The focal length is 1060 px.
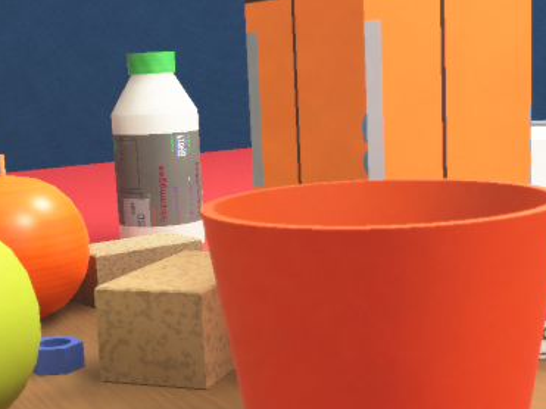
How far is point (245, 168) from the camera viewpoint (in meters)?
1.159

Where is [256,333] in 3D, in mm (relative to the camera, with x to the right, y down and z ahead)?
(-4, 28, 232)

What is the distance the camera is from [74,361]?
0.399 meters

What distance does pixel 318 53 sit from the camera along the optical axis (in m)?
0.347

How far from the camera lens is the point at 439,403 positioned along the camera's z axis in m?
0.223

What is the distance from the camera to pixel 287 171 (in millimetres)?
371

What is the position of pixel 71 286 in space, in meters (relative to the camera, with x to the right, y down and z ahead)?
(-0.090, 0.037, 0.470)

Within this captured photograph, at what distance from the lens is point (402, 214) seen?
0.955 feet

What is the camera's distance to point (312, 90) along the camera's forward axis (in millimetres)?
352

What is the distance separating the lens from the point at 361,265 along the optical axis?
0.214m
